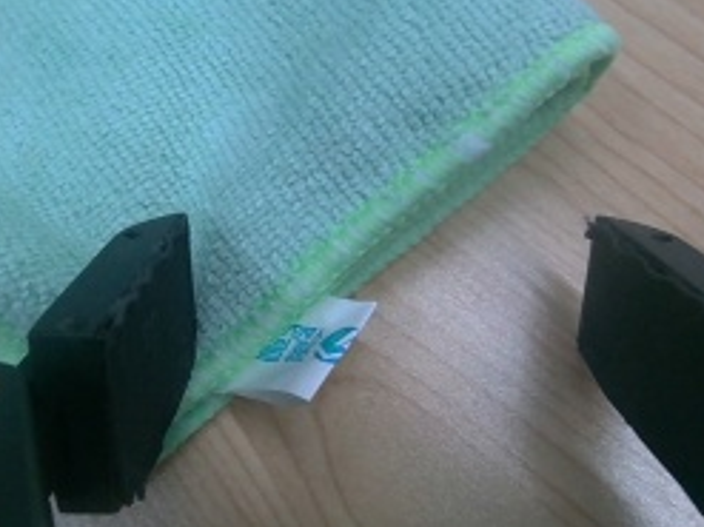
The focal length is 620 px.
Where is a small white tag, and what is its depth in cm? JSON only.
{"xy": [300, 357], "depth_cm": 8.6}
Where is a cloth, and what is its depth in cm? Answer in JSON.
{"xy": [272, 58], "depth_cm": 11.2}
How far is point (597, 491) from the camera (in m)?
0.099
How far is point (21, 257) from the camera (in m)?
0.093
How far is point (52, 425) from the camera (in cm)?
6.4
